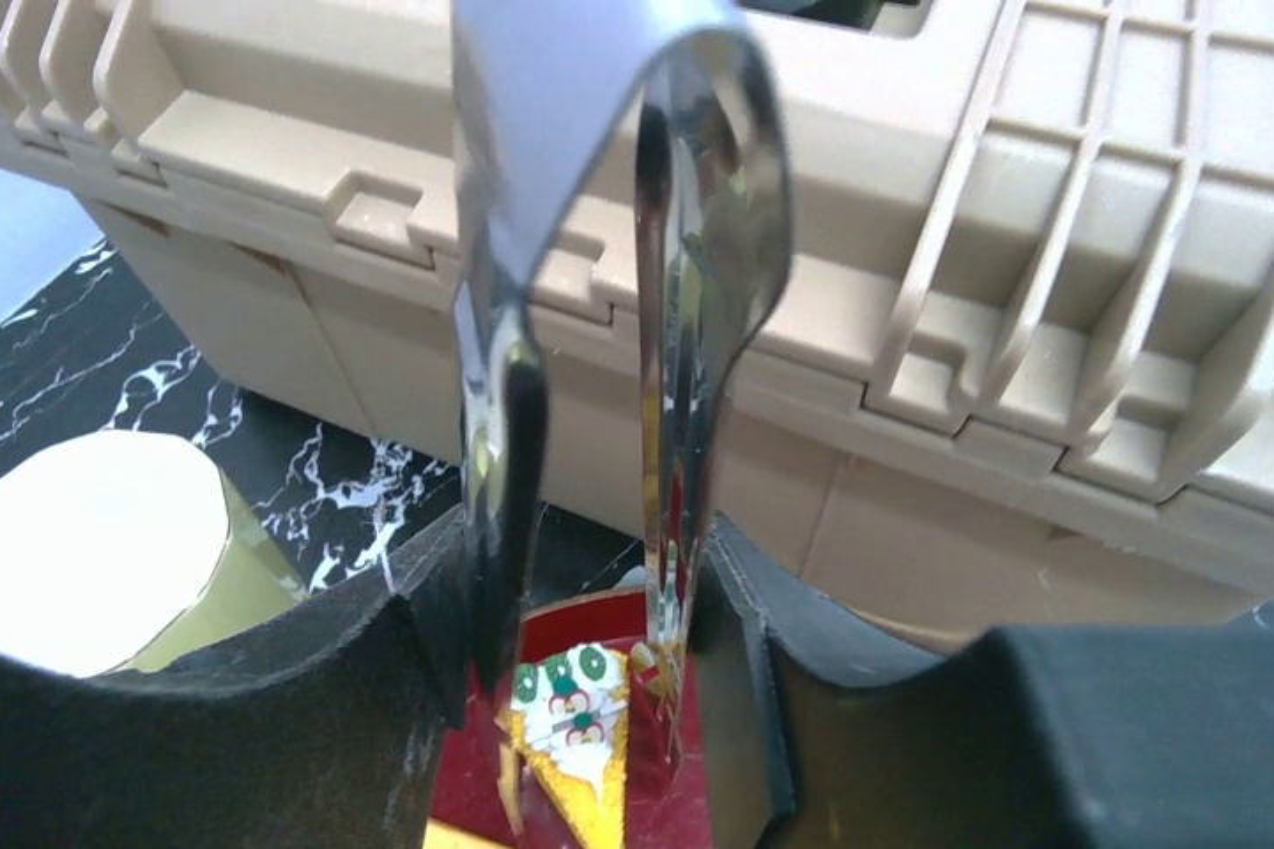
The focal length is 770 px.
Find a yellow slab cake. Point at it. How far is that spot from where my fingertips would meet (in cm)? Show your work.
Where the fingertips would meet: at (580, 523), depth ≈ 14.9 cm
Yellow slab cake: at (570, 703), depth ≈ 25.3 cm
Forward = object depth - fingertip depth = 25.3 - 14.9 = 10.4 cm
Right of the fingertips ≈ -0.9 cm
Down from the fingertips ≈ 7.2 cm
Distance = sqrt(forward^2 + right^2 + down^2) = sqrt(10.4^2 + (-0.9)^2 + 7.2^2) = 12.7 cm
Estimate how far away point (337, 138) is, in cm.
19.5
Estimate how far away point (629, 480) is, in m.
0.28
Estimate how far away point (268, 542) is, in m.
0.25
